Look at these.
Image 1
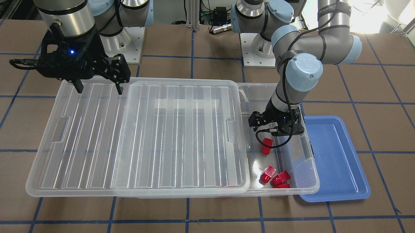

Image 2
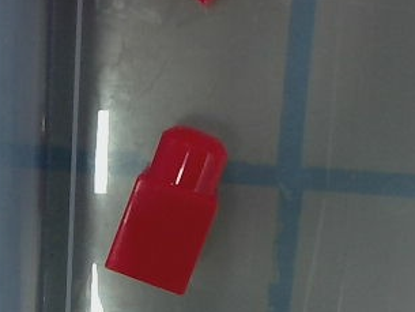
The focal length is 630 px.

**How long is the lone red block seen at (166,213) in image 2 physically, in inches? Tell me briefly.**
Approximately 2.3 in.

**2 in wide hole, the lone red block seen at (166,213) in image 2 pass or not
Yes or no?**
yes

